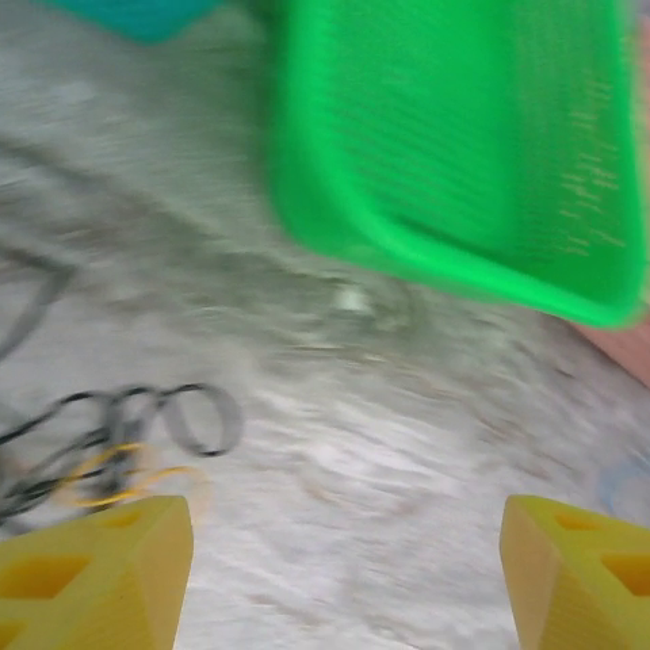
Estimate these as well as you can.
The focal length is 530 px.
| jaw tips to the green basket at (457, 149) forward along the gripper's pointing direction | 349 millimetres |
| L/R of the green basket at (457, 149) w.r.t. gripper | right |
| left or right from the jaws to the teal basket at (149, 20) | left |
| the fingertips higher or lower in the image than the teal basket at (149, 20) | lower |
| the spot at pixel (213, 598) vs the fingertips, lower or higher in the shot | lower |
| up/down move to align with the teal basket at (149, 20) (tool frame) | up: 95 millimetres |
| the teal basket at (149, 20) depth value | 250 millimetres |
